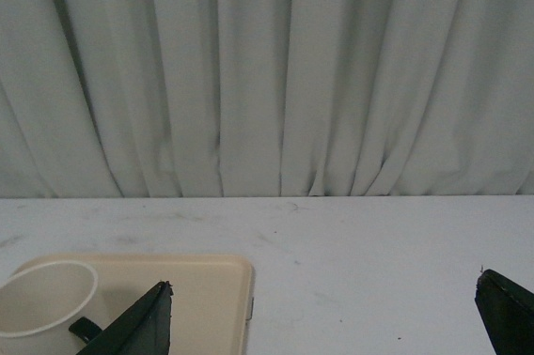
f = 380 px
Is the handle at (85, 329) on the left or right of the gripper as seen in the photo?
left
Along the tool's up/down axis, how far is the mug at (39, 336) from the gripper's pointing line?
down 163 millimeters
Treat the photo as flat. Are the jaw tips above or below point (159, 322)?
above
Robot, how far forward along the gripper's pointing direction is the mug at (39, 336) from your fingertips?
~117 millimeters
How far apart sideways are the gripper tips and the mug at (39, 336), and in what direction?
left 192 millimeters
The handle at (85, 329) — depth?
~293 millimeters
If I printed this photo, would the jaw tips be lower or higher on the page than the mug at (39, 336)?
higher
